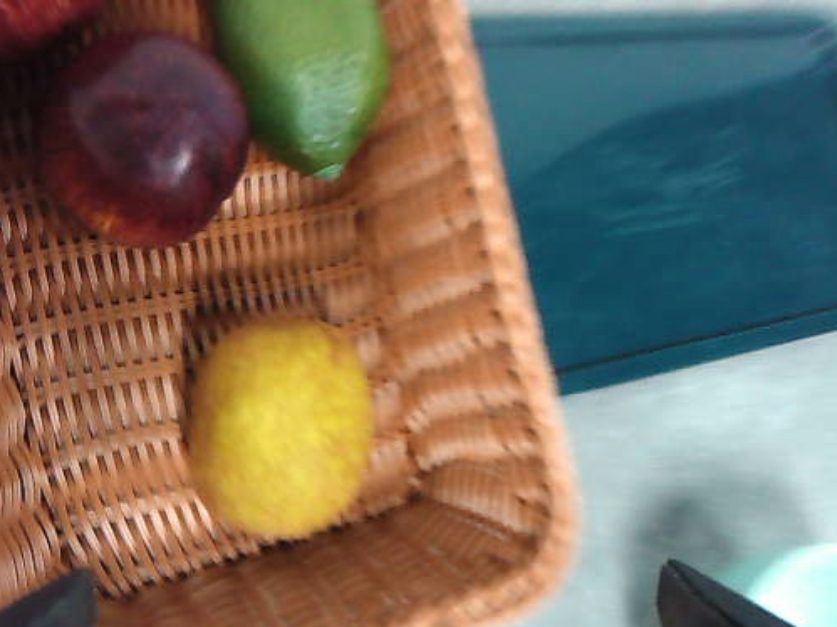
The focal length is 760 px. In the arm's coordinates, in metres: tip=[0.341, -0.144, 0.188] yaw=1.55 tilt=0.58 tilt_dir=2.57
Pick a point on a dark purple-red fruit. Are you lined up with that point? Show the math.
Dark purple-red fruit: pixel (145, 134)
Where the gripper would land: (240, 540)
Offset right in the picture ~ -0.038 m
Offset up in the picture ~ 0.114 m
Picture right, in the arm's axes = (cos(yaw), sin(yaw)) = (cos(1.55), sin(1.55)) = (0.021, 1.000)
Picture up, in the arm's axes = (-sin(yaw), cos(yaw)) = (-1.000, 0.021)
Move = offset right * picture right + offset up * picture up = -0.038 * (0.021, 1.000) + 0.114 * (-1.000, 0.021) = (-0.115, -0.036) m
Goal = tip + move = (0.341, -0.144) + (-0.115, -0.036) = (0.226, -0.180) m
Distance to move = sqrt((-0.115)**2 + (-0.036)**2) = 0.121 m
Lined up (within 0.02 m)? 0.121 >= 0.02, so no
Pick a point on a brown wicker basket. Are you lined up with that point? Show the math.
Brown wicker basket: pixel (493, 317)
Where the gripper would land: (240, 540)
Offset right in the picture ~ 0.074 m
Offset up in the picture ~ 0.074 m
Picture right, in the arm's axes = (cos(yaw), sin(yaw)) = (cos(1.55), sin(1.55)) = (0.021, 1.000)
Picture up, in the arm's axes = (-sin(yaw), cos(yaw)) = (-1.000, 0.021)
Move = offset right * picture right + offset up * picture up = 0.074 * (0.021, 1.000) + 0.074 * (-1.000, 0.021) = (-0.072, 0.076) m
Goal = tip + move = (0.341, -0.144) + (-0.072, 0.076) = (0.269, -0.068) m
Distance to move = sqrt((-0.072)**2 + 0.076**2) = 0.105 m
Lined up (within 0.02 m)? 0.105 >= 0.02, so no
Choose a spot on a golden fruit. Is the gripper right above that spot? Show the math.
Golden fruit: pixel (279, 426)
Where the gripper would land: (240, 540)
Offset right in the picture ~ 0.003 m
Offset up in the picture ~ 0.036 m
Picture right, in the arm's axes = (cos(yaw), sin(yaw)) = (cos(1.55), sin(1.55)) = (0.021, 1.000)
Picture up, in the arm's axes = (-sin(yaw), cos(yaw)) = (-1.000, 0.021)
Move = offset right * picture right + offset up * picture up = 0.003 * (0.021, 1.000) + 0.036 * (-1.000, 0.021) = (-0.036, 0.004) m
Goal = tip + move = (0.341, -0.144) + (-0.036, 0.004) = (0.305, -0.140) m
Distance to move = sqrt((-0.036)**2 + 0.004**2) = 0.036 m
Lined up (within 0.02 m)? 0.036 >= 0.02, so no
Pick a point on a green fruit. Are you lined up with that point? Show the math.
Green fruit: pixel (307, 67)
Where the gripper would land: (240, 540)
Offset right in the picture ~ 0.009 m
Offset up in the picture ~ 0.147 m
Picture right, in the arm's axes = (cos(yaw), sin(yaw)) = (cos(1.55), sin(1.55)) = (0.021, 1.000)
Picture up, in the arm's axes = (-sin(yaw), cos(yaw)) = (-1.000, 0.021)
Move = offset right * picture right + offset up * picture up = 0.009 * (0.021, 1.000) + 0.147 * (-1.000, 0.021) = (-0.147, 0.012) m
Goal = tip + move = (0.341, -0.144) + (-0.147, 0.012) = (0.194, -0.132) m
Distance to move = sqrt((-0.147)**2 + 0.012**2) = 0.147 m
Lined up (within 0.02 m)? 0.147 >= 0.02, so no
